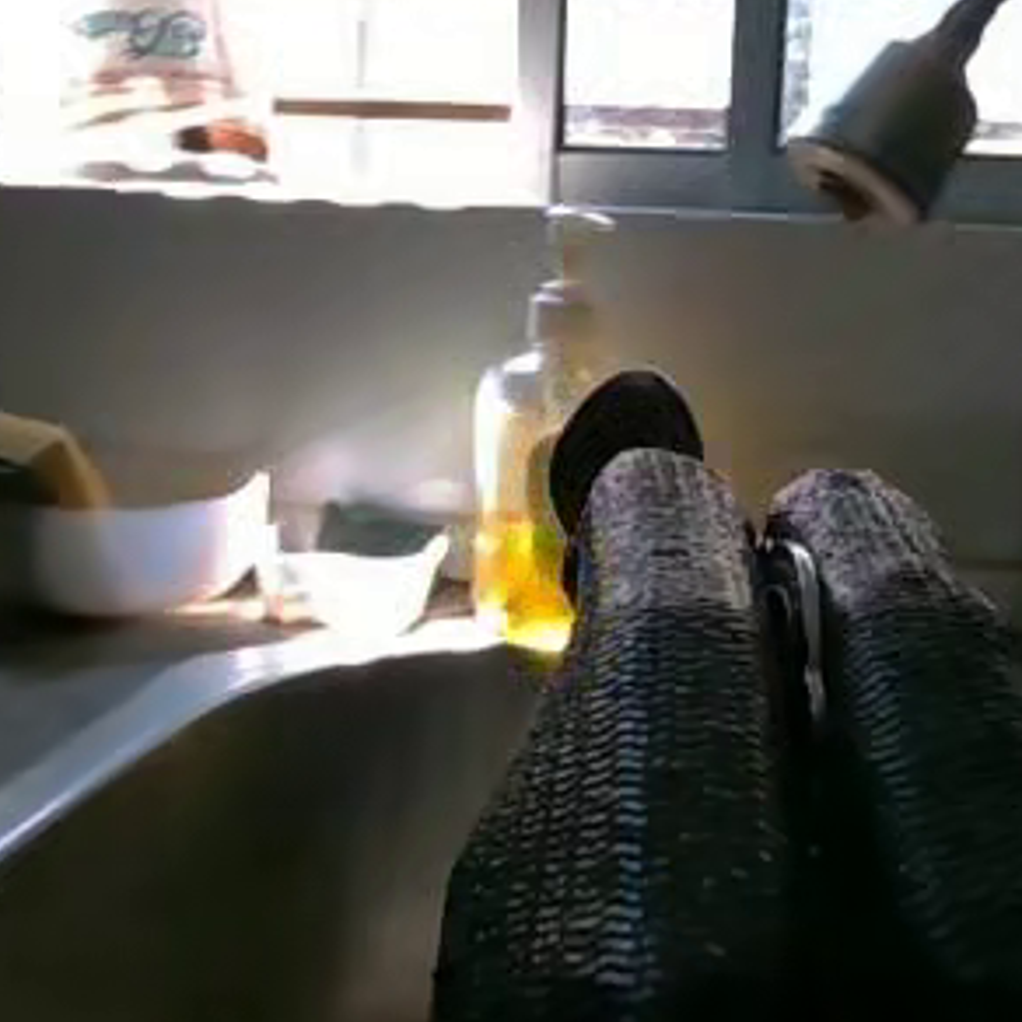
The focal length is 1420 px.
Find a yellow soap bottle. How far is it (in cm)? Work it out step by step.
Location: (523, 404)
Endpoints: (506, 639), (562, 209)
Apparent size = √((562 − 506)² + (639 − 209)²) = 434 px
Physical size ≈ 19.7 cm
Depth = focal length × physical size / apparent size = 1420 × 19.7 / 434 = 64.5 cm
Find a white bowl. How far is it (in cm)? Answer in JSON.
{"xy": [85, 561], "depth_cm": 62.0}
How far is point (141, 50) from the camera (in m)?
0.98
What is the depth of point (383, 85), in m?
1.07
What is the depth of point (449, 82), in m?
1.06
